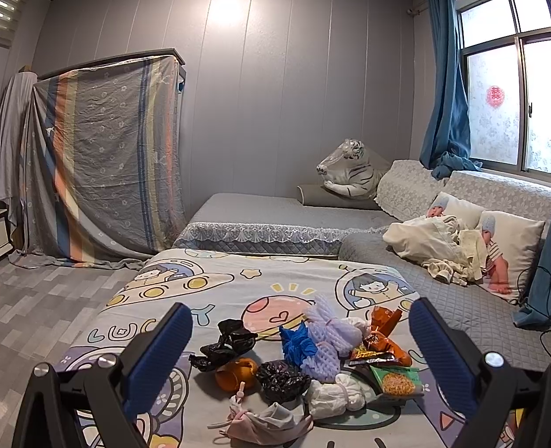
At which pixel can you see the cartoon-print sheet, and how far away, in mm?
(221,285), 621 mm

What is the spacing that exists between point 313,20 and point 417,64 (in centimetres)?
118.1

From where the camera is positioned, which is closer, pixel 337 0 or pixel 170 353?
pixel 170 353

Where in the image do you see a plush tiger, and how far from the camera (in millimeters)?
(348, 171), 2327 millimeters

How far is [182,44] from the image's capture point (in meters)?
2.06

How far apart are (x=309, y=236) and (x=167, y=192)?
111.7 cm

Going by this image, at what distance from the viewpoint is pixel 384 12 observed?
2.09 meters

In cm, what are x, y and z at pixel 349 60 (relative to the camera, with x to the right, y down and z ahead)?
(68.8, -160.7, 223.7)

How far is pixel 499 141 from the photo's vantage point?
1.46 metres

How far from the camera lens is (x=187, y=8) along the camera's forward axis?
76.62 inches

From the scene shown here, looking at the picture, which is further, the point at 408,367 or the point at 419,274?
the point at 419,274

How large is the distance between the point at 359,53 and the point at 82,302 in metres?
3.14

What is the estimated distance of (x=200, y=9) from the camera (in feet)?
6.46

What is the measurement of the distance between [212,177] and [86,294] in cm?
150.8

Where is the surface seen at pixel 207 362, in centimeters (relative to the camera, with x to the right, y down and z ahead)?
(-10.1, 19.6, 34.3)

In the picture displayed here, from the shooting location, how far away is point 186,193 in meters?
2.46

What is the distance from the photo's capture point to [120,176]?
1825mm

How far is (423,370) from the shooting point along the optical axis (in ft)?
1.15

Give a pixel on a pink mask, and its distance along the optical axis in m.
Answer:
[265,424], 0.233 m
